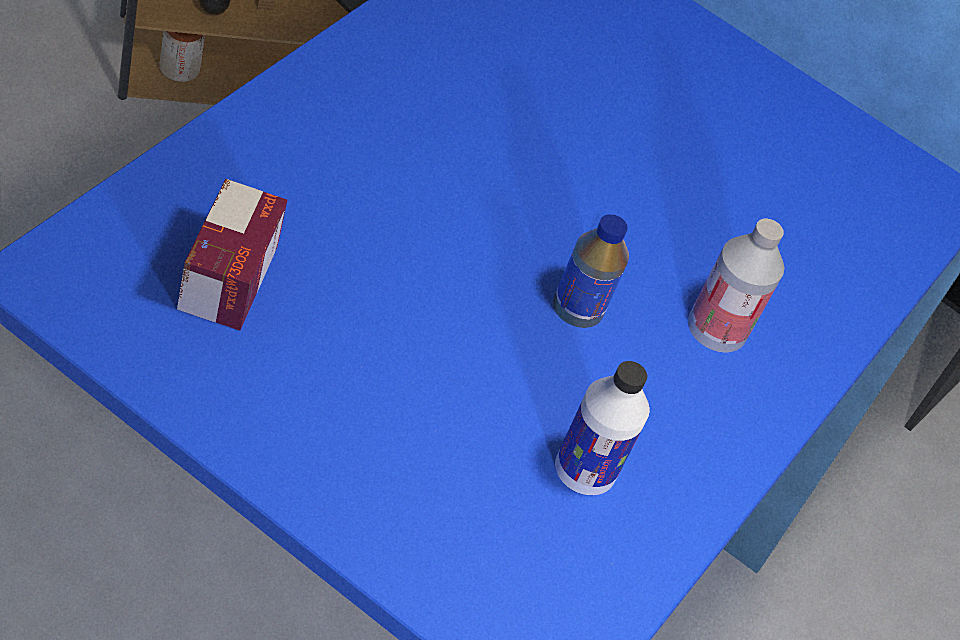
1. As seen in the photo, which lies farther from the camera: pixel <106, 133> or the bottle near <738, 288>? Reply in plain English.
Of the pair pixel <106, 133> and the bottle near <738, 288>, the one farther out is pixel <106, 133>.
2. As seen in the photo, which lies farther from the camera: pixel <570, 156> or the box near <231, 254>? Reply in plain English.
Of the pair pixel <570, 156> and the box near <231, 254>, the one farther out is pixel <570, 156>.
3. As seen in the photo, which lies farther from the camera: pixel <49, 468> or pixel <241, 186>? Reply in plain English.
Of the pair pixel <49, 468> and pixel <241, 186>, the one farther out is pixel <49, 468>.
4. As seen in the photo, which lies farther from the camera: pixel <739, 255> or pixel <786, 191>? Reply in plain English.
Of the pair pixel <739, 255> and pixel <786, 191>, the one farther out is pixel <786, 191>.
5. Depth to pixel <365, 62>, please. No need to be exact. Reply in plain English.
Pixel <365, 62> has a depth from the camera of 2.1 m.
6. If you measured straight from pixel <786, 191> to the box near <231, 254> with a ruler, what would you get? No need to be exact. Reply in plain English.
The vector from pixel <786, 191> to the box near <231, 254> has a length of 0.7 m.
